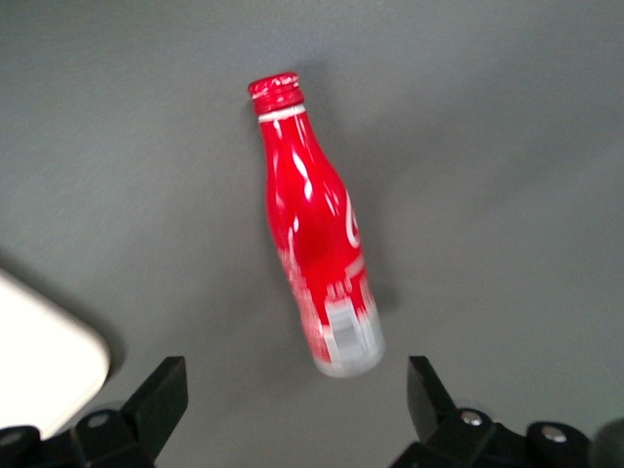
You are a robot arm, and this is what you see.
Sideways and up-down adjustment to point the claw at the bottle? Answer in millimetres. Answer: I'd say 8 millimeters to the right and 52 millimeters up.
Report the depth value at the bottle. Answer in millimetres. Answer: It's about 207 millimeters away.
